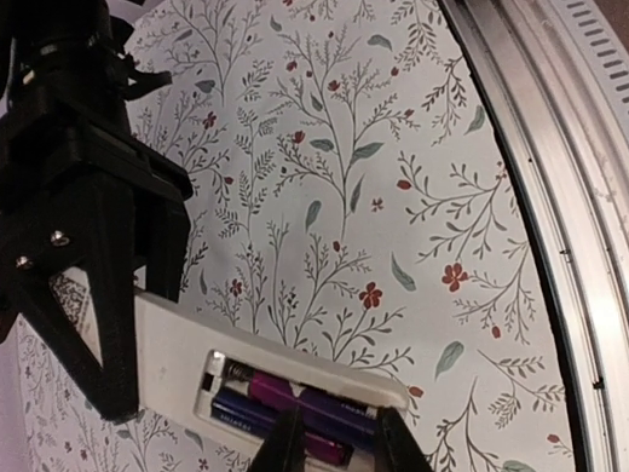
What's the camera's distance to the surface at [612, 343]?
I'd estimate 21.8 cm.

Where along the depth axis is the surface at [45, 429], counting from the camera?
Estimated at 46.6 cm.

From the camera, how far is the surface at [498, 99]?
Estimated at 28.4 cm.

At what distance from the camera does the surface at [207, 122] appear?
That's 41.4 cm.

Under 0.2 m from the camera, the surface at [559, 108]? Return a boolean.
False

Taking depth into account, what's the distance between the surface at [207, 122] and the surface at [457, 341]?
Straight line: 32.1 cm.

